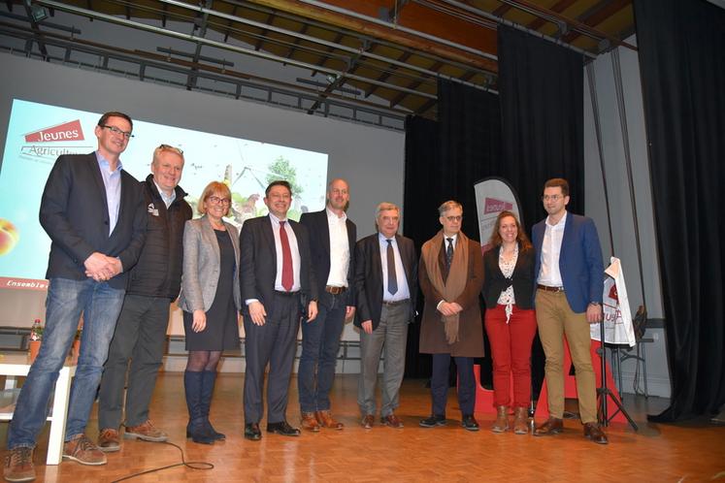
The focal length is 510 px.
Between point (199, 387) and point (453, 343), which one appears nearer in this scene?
point (199, 387)

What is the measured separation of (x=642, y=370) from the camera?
586 cm

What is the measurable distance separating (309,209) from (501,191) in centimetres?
277

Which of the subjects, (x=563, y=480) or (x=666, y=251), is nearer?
(x=563, y=480)

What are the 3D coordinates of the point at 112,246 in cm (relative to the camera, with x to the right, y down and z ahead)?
(-110, 2, 226)

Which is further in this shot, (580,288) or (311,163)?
(311,163)

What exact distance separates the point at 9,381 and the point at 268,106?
461 centimetres

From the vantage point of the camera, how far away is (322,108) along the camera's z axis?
8.23 metres

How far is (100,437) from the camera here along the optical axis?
250 centimetres

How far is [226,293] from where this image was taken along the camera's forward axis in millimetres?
2881

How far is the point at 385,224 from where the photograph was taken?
3520 mm

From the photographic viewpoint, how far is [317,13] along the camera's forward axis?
216 inches

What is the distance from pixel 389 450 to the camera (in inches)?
108

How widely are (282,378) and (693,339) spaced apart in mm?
3485

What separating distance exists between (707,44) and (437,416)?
445cm

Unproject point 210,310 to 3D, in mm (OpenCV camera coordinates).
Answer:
(-831, 378, 2803)

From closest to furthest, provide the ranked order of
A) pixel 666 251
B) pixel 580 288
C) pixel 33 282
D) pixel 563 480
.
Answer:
pixel 563 480 < pixel 580 288 < pixel 666 251 < pixel 33 282

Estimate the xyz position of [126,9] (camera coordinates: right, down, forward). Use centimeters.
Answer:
(-308, -304, 671)

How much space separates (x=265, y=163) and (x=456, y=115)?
111 inches

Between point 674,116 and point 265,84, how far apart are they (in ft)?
17.5

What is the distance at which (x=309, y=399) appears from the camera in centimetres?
327

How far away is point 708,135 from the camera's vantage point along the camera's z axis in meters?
4.79

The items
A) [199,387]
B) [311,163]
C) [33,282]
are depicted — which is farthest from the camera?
[311,163]
